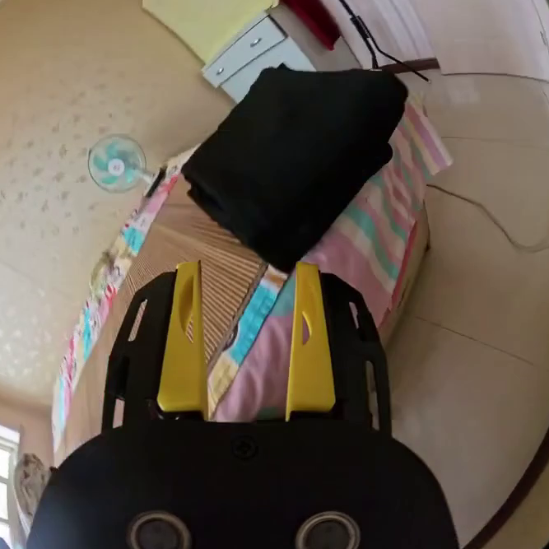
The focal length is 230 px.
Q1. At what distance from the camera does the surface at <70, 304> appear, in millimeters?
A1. Roughly 1159 mm.

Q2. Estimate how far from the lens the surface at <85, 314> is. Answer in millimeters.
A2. Roughly 1098 mm.

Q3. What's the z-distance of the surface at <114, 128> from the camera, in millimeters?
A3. Roughly 972 mm.

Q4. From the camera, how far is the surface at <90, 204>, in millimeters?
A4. Roughly 1060 mm.

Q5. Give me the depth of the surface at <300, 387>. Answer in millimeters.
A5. Roughly 65 mm.

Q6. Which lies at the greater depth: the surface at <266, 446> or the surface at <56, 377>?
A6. The surface at <56, 377>.

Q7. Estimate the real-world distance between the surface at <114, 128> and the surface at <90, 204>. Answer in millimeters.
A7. Roughly 487 mm.

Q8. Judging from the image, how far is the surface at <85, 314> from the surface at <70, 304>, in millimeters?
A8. Roughly 230 mm.

